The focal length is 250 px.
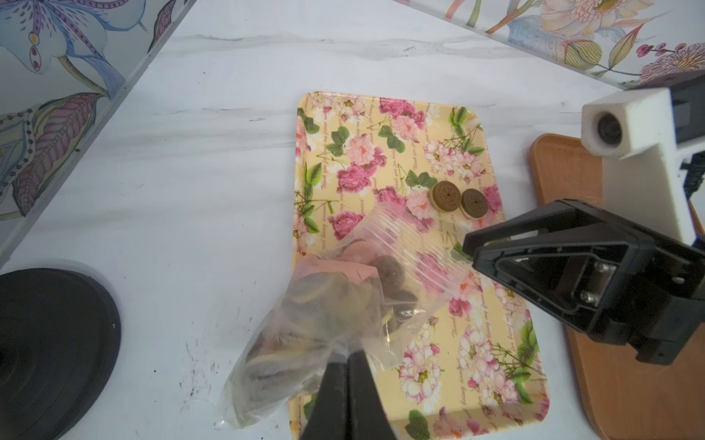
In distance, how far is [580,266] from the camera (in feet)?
0.478

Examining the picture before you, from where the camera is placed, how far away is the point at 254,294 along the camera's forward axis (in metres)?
0.202

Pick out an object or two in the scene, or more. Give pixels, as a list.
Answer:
- ziploc bag [324,305]

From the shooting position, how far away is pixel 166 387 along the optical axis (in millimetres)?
175

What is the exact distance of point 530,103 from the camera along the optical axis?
337mm

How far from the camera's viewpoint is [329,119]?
0.266 meters

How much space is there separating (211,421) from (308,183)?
185mm

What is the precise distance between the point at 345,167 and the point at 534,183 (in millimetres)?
224

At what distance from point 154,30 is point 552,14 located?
551 millimetres

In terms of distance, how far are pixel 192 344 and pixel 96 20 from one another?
0.337 m

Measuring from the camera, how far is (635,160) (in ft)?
0.474

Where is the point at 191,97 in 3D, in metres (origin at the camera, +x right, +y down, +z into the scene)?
(-0.160, -0.111, 0.250)

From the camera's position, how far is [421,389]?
199 millimetres

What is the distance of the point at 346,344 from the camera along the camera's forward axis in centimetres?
8.9

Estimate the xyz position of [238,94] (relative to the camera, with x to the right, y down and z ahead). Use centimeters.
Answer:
(-11.7, -11.9, 26.1)

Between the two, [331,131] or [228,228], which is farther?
[331,131]

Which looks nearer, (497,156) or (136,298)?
(136,298)

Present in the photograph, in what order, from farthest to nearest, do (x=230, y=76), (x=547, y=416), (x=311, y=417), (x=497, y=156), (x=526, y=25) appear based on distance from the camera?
(x=526, y=25) > (x=497, y=156) > (x=230, y=76) > (x=547, y=416) > (x=311, y=417)
